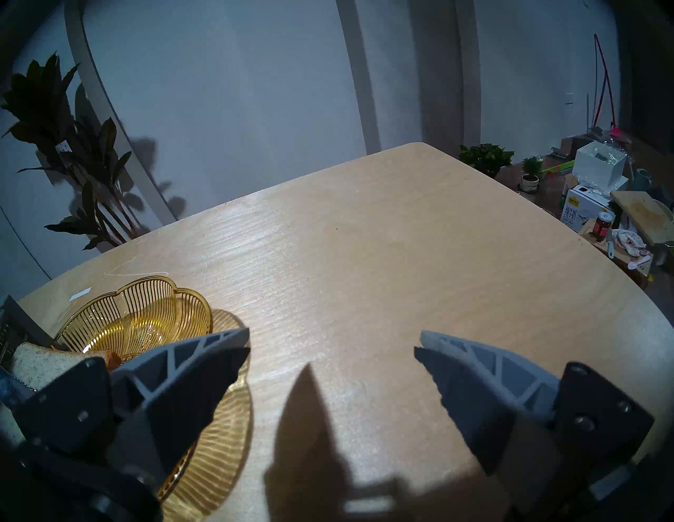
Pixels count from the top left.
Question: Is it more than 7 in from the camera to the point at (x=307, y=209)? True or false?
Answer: True.

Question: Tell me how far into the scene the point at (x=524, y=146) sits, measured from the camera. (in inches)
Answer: 66 in.

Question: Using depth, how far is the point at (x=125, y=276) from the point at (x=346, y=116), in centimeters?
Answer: 137 cm.

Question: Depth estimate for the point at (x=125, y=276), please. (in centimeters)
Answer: 29 cm.

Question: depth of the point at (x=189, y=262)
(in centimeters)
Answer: 27 cm.

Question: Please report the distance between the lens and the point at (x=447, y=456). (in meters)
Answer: 0.10 m.

